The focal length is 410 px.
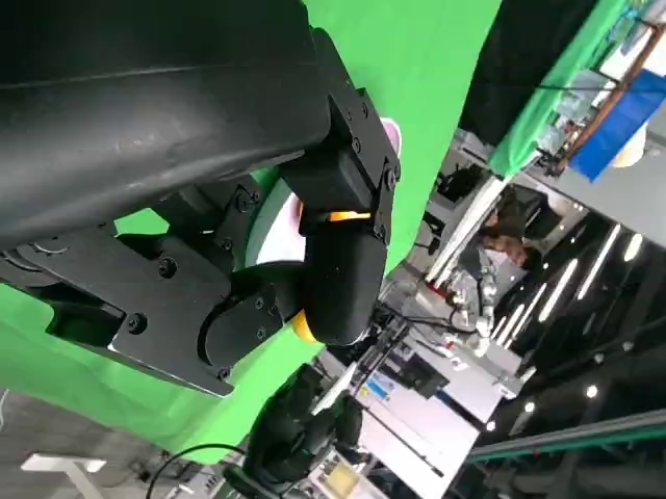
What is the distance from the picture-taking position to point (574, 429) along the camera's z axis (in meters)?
3.811

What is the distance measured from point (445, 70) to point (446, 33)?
0.207 ft

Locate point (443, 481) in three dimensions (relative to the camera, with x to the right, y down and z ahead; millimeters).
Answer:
(839, 1854, 3246)

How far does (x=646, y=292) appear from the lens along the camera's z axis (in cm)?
406.4

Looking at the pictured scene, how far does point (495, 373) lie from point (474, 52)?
2683 millimetres

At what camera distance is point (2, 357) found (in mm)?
217

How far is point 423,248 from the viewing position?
3879 mm

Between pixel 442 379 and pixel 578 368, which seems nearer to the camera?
pixel 442 379

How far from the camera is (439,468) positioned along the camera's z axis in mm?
3280

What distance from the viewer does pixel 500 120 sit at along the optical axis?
937 mm

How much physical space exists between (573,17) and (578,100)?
18.2cm

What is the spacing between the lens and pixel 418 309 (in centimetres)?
305.9

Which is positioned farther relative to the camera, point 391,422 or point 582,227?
point 582,227

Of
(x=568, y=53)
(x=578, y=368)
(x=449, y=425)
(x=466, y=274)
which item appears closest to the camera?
(x=568, y=53)

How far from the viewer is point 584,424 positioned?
3815mm

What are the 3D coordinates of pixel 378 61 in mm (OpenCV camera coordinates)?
(30, -145, 311)

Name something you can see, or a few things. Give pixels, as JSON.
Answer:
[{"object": "plate", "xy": [390, 132]}]

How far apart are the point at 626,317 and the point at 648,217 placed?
11.903 ft
